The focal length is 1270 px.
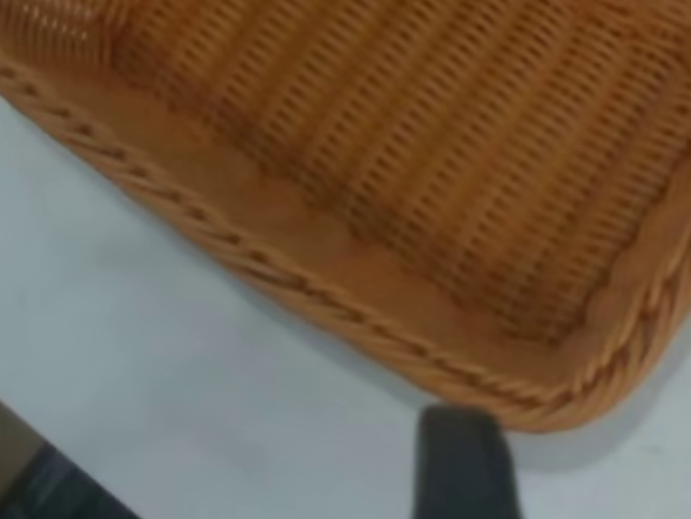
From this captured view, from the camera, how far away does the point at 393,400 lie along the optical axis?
18.37 inches

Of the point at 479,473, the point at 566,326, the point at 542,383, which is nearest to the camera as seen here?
the point at 479,473

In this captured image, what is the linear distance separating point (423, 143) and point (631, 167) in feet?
0.245

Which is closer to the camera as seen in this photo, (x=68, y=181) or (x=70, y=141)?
(x=70, y=141)

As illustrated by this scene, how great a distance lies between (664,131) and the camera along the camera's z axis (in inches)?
18.29

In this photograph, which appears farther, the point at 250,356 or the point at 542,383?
the point at 250,356

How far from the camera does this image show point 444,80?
1.586 feet

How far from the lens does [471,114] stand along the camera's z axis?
47.7 centimetres

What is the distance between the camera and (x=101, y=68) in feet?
1.633

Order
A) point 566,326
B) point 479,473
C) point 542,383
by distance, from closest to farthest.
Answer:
point 479,473 < point 542,383 < point 566,326

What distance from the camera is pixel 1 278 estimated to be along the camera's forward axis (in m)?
0.504

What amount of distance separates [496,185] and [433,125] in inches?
1.34

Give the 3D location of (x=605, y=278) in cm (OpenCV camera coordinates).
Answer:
(9.0, 0.6, 45.3)

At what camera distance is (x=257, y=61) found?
1.633 feet

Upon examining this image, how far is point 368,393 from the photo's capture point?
46.9 cm

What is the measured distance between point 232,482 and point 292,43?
17.0 centimetres

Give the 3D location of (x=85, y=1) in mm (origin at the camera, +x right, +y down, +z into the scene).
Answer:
(-103, -102, 494)

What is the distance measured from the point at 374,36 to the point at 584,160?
0.094 m

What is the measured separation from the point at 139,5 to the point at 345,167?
0.113m

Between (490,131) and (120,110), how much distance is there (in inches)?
5.36

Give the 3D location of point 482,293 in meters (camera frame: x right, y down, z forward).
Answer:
(0.048, 0.012, 0.459)

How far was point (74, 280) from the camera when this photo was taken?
49.8 cm
